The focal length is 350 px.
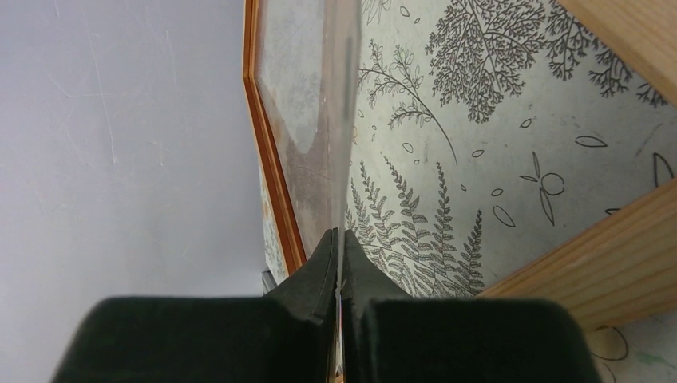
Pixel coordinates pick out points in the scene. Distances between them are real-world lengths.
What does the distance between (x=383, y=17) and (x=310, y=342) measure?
162mm

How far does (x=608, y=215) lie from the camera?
0.083 metres

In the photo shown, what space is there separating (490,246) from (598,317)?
3.8 cm

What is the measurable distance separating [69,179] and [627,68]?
645 millimetres

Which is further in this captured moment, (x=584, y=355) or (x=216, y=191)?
(x=216, y=191)

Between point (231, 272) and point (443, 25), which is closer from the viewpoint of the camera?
point (443, 25)

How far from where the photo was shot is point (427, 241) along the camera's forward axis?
0.506 feet

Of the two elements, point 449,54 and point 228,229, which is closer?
point 449,54

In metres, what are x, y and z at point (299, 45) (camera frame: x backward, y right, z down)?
(-0.294, -0.036, -0.128)

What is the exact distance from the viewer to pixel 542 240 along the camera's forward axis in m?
0.101

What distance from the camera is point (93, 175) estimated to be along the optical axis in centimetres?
52.3

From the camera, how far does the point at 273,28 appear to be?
369 mm

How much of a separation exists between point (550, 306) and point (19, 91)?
0.656 m

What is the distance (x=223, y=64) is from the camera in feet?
1.829

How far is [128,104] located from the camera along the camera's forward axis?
520 mm

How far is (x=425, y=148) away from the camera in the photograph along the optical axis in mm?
148

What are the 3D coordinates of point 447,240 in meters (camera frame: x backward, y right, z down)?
(-0.142, 0.043, 0.019)

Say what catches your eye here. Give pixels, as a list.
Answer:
- thin clear sheet (339, 120)
